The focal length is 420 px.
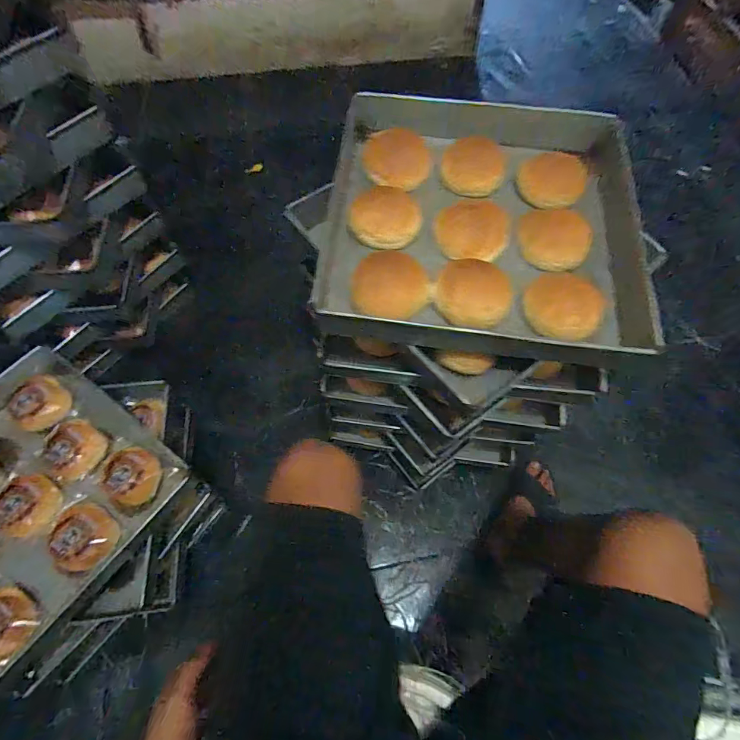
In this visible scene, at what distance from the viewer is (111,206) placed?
897mm

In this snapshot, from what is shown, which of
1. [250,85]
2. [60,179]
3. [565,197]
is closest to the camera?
[565,197]

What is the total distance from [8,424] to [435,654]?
92.1cm

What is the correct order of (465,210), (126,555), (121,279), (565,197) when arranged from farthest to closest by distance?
1. (121,279)
2. (126,555)
3. (565,197)
4. (465,210)

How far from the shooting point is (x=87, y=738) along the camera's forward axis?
29.53 inches

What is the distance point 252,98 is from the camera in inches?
44.38

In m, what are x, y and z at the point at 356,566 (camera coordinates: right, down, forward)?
(-0.030, 0.445, 0.940)

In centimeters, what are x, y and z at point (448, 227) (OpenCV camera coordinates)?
(11.0, -19.8, 57.9)

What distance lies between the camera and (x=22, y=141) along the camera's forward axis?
2.293 feet

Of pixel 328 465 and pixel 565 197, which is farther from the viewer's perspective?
pixel 328 465

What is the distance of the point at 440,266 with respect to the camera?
1.797 ft

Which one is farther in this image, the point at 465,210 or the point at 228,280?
the point at 228,280

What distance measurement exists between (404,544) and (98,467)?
63.2 cm

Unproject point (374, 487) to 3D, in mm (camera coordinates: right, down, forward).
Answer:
(10, 277, 977)

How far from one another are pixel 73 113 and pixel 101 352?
1.697 ft

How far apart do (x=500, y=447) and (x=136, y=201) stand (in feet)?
3.242

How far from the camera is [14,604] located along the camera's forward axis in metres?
0.635

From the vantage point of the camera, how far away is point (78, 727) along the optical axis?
29.22 inches

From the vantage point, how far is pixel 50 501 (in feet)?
2.330

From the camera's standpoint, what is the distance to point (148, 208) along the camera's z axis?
964 mm

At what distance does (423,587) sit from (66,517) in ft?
2.254

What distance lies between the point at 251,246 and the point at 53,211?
398mm

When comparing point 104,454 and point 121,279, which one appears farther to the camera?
point 121,279
